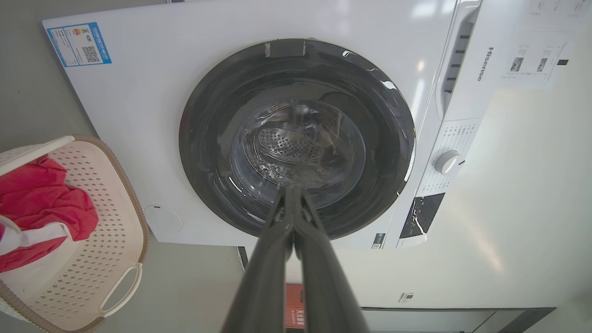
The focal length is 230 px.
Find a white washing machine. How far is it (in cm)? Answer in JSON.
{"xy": [249, 97], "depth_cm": 43.2}
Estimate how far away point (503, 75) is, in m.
0.414
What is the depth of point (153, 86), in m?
0.431
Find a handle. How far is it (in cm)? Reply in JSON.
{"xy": [103, 312], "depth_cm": 36.4}
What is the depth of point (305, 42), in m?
0.360
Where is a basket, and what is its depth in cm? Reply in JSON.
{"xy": [56, 290], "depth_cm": 37.6}
